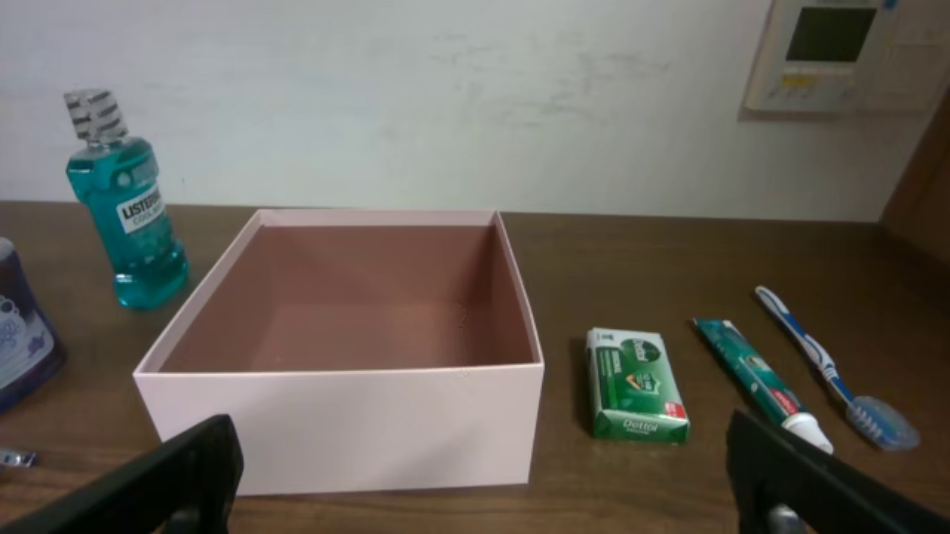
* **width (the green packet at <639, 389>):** 0.06m
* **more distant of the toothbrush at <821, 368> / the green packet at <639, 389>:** The toothbrush
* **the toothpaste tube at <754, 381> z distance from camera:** 0.34m
